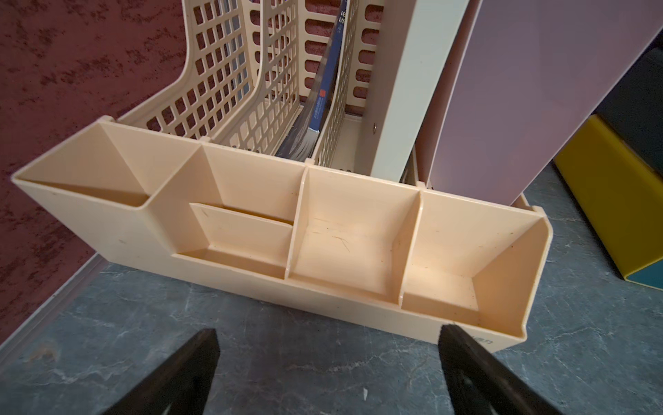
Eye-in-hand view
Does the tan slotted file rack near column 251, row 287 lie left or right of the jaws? left
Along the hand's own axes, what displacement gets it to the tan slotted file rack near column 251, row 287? Left 59 mm, down 43 mm, forward 68 mm.
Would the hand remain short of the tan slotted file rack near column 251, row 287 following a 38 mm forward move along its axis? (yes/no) Yes.
